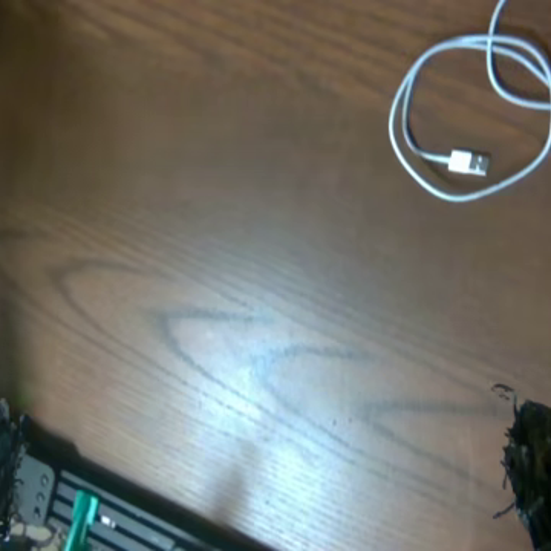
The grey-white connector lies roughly 32.0 centimetres from the fingertips.
